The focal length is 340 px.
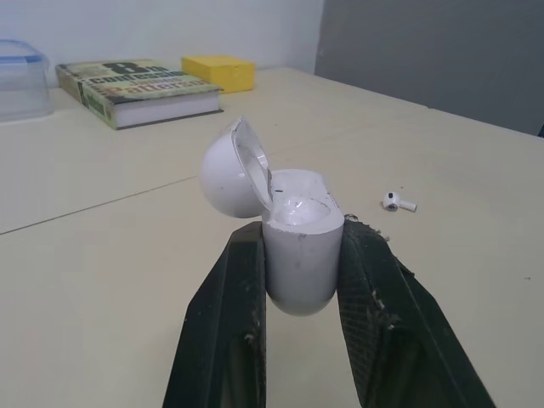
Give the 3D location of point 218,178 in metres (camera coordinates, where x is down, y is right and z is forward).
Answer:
(-0.006, -0.012, 0.077)

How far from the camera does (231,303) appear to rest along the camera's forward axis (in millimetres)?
63

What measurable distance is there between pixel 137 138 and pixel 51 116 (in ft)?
0.469

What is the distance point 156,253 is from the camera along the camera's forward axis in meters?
0.225

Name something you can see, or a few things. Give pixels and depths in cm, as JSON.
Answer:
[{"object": "earbud case", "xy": [299, 256], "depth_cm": 7.7}]

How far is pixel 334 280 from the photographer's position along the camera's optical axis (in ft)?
0.277

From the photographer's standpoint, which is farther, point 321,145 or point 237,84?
point 237,84

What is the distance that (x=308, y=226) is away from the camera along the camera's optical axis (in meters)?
0.078

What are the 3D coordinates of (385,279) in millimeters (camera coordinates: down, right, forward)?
(15, 23, 67)

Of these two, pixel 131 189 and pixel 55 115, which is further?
pixel 55 115

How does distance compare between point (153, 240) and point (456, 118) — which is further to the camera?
point (456, 118)

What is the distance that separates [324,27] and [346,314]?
930 millimetres

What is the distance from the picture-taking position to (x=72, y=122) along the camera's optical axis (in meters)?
0.418

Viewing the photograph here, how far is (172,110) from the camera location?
0.448m

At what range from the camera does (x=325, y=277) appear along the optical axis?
0.082 metres

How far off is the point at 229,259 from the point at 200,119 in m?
0.420

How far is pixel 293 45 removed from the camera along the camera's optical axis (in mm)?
843

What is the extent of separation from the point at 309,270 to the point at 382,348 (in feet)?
0.078
